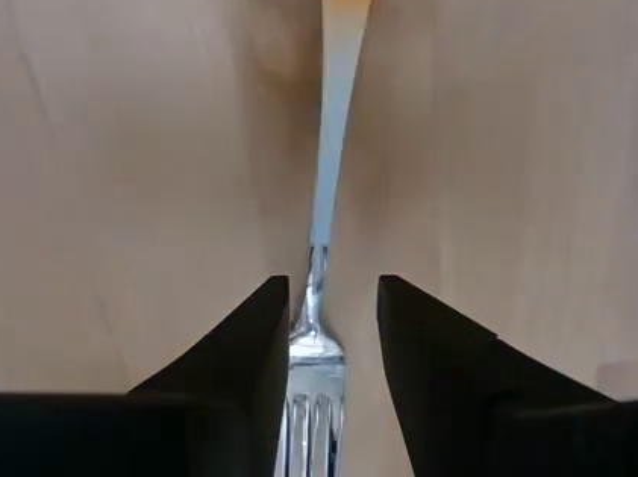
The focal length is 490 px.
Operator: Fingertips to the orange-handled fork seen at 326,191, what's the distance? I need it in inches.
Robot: About 1.2 inches.
